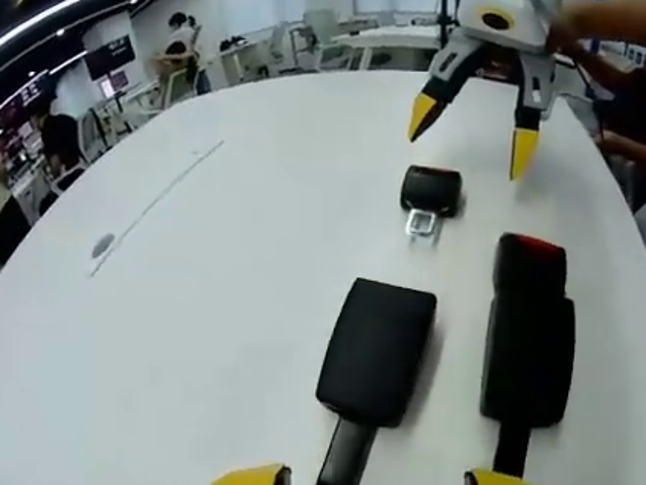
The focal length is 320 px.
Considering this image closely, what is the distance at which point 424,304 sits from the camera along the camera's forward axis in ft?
0.547

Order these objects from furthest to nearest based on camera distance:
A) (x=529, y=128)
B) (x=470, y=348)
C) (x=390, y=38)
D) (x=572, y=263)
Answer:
(x=390, y=38)
(x=529, y=128)
(x=572, y=263)
(x=470, y=348)

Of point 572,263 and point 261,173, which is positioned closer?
point 572,263

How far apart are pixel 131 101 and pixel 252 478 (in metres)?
3.589

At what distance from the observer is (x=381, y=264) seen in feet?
0.769

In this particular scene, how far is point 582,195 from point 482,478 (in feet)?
1.074

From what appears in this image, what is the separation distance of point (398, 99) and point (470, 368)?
477 mm

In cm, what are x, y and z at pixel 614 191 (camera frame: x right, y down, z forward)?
(33.8, -8.7, 27.0)

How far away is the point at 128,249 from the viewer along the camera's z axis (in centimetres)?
32.7

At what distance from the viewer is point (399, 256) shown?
23.6 cm

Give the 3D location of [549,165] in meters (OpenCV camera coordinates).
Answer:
(0.261, -0.109, 0.314)

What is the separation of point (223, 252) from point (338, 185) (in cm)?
12.9

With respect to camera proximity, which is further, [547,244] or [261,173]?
[261,173]

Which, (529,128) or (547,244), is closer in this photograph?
(547,244)

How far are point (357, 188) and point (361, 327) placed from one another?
0.589 ft

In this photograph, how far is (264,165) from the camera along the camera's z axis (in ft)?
1.273

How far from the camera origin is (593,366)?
0.141 m

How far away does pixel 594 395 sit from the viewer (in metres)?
0.128

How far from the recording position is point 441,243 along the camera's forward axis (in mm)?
240

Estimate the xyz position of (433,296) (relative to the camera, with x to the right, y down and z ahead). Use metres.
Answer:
(0.061, 0.029, 0.171)

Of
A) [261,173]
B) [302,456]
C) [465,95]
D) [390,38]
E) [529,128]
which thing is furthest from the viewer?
[390,38]

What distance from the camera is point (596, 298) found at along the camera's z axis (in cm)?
17.7

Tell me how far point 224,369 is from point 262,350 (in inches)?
1.15
